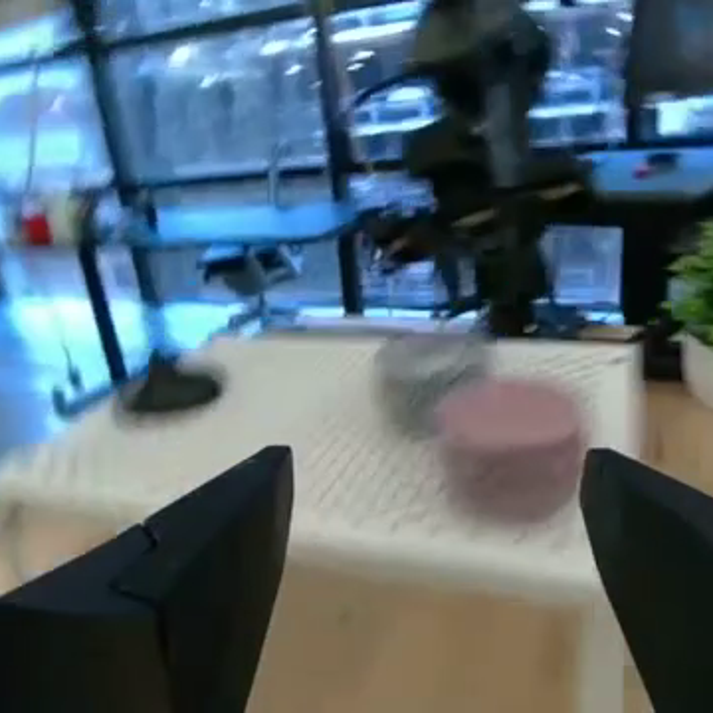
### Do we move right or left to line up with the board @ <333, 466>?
Left

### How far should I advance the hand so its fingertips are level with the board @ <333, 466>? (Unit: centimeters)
Approximately 18.8 cm

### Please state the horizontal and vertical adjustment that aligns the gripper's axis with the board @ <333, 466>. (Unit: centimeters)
Left: 3.2 cm and down: 10.3 cm

